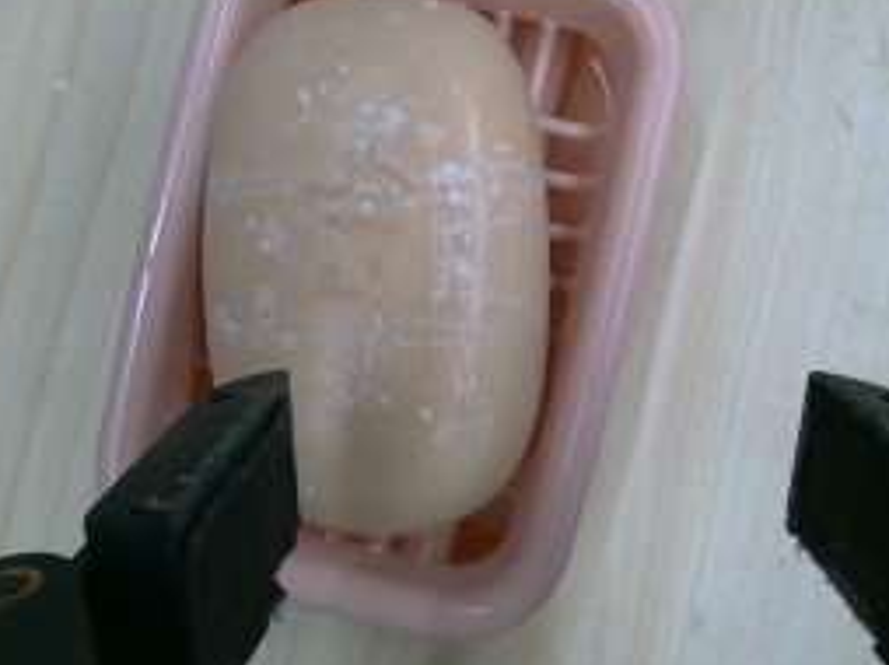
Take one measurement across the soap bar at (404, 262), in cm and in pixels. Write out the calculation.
Real size ≈ 5.5 cm
Edges: (204, 262), (547, 262)
Apparent size = 547 − 204 = 343 px
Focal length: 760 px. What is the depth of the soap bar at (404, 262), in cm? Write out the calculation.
Distance from the camera = focal length × real size ÷ apparent size = 760 × 5.5 ÷ 343 = 12.2 cm
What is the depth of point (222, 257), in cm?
12.0
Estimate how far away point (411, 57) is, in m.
0.12
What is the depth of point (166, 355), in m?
0.14
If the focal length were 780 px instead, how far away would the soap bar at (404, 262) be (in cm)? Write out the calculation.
Distance from the camera = focal length × real size ÷ apparent size = 780 × 5.5 ÷ 343 = 12.5 cm
